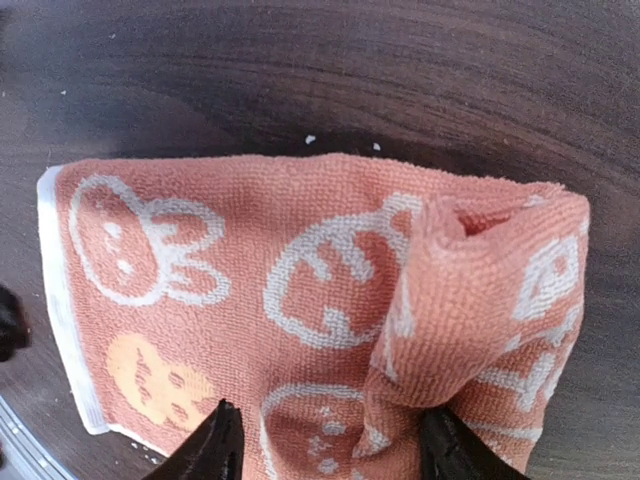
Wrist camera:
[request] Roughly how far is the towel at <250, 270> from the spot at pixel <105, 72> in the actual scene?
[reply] Just about 14 cm.
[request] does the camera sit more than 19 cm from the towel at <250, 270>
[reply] No
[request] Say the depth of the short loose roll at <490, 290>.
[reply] It's roughly 6 cm from the lens.
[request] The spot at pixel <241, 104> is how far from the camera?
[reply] I'd estimate 11 cm.
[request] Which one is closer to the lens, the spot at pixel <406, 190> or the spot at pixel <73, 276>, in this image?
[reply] The closer one is the spot at pixel <406, 190>.
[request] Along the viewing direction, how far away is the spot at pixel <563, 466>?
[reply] Approximately 9 cm.
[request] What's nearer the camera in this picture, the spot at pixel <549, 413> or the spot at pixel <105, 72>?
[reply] Looks like the spot at pixel <549, 413>.
